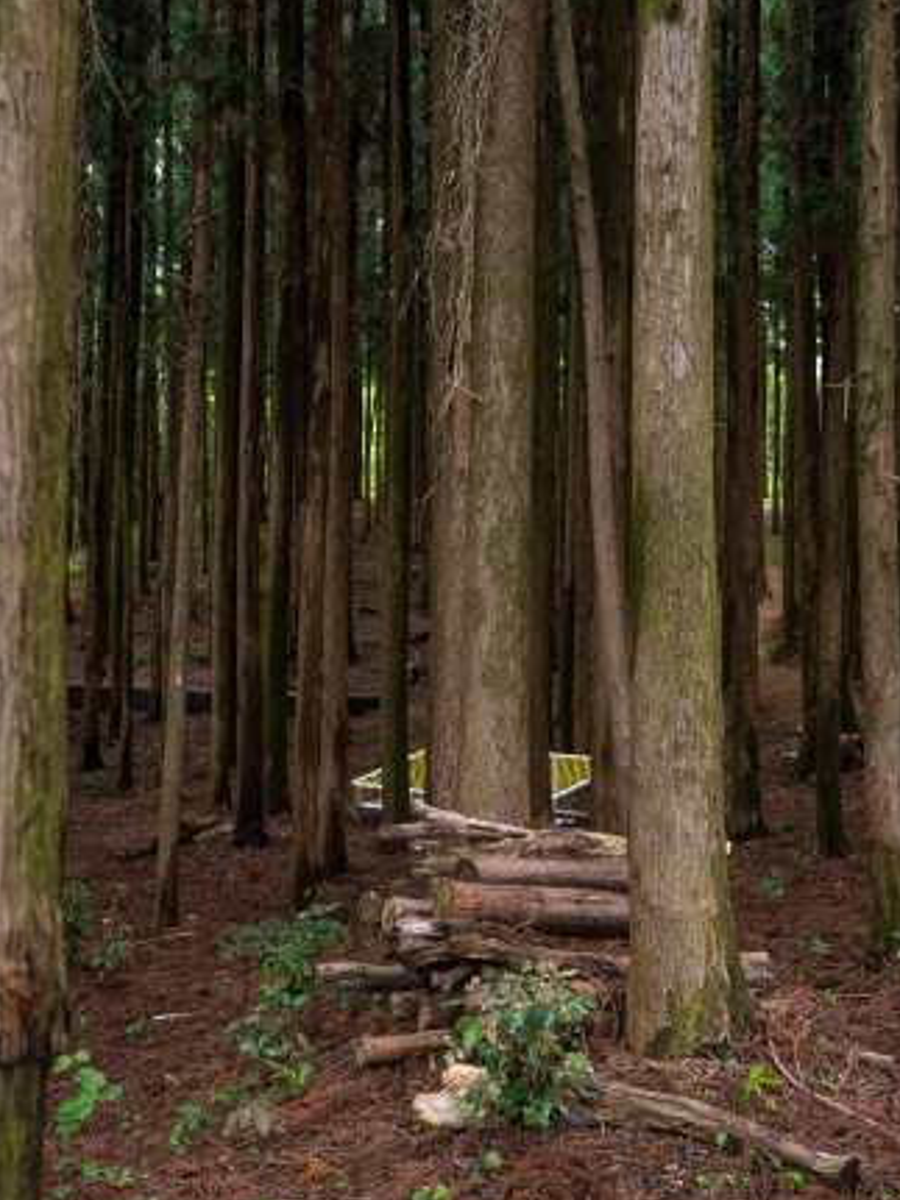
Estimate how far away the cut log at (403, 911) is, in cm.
648.8
